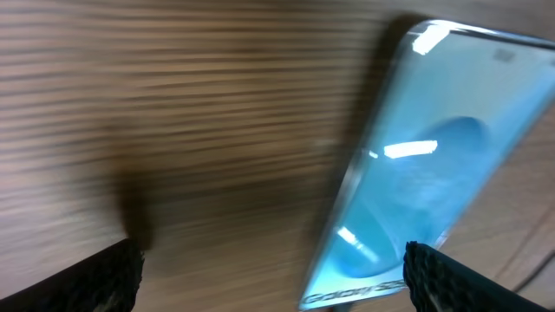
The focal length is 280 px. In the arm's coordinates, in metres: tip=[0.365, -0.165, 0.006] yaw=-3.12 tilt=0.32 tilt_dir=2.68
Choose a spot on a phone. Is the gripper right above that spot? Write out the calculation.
Phone: pixel (469, 92)
Going straight down, the gripper lands at: (263, 218)
Error right in the image ≈ 0.069 m
Error up in the image ≈ 0.049 m
Image right, in the arm's axes = (cos(yaw), sin(yaw)) = (cos(-3.12), sin(-3.12)) = (-1.000, -0.022)
Image up, in the arm's axes = (-sin(yaw), cos(yaw)) = (0.022, -1.000)
Move = error right · image right + error up · image up = 0.069 · (-1.000, -0.022) + 0.049 · (0.022, -1.000) = (-0.068, -0.051) m
Target = tip + move = (0.365, -0.165) + (-0.068, -0.051) = (0.297, -0.216) m
Length of the move = √((-0.068)² + (-0.051)²) = 0.085 m
Lined up (within 0.02 m)? 0.085 ≥ 0.02, so no
